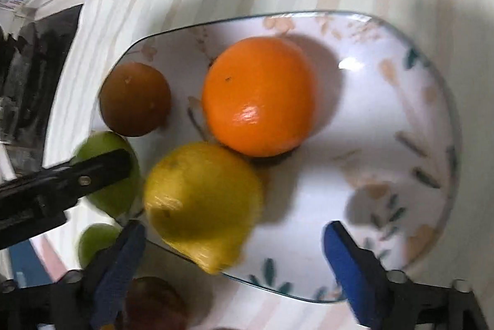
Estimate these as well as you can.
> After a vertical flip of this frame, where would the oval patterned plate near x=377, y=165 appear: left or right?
right
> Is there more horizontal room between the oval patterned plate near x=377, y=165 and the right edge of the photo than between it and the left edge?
no
